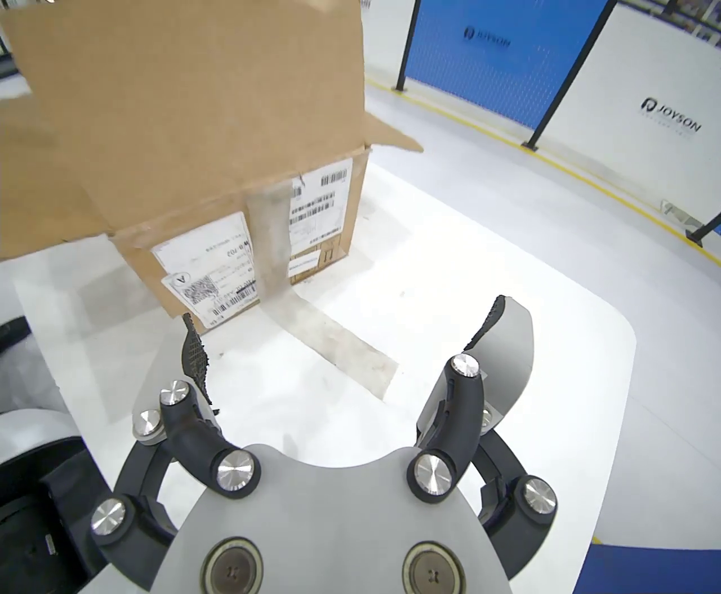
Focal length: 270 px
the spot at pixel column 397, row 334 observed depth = 13.2 inches
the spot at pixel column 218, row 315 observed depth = 12.1 inches
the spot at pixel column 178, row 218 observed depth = 8.1 inches
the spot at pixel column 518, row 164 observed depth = 77.6 inches
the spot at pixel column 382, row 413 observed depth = 11.1 inches
